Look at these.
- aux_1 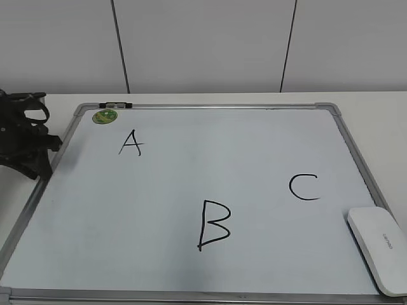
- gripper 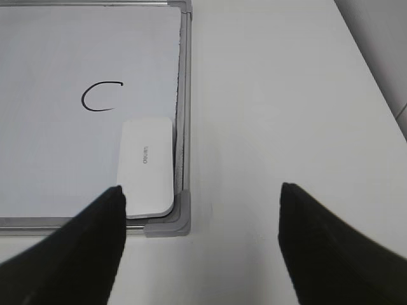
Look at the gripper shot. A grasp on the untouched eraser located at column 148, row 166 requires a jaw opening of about 6.5 cm.
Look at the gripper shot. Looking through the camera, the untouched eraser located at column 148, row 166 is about 35.3 cm away.
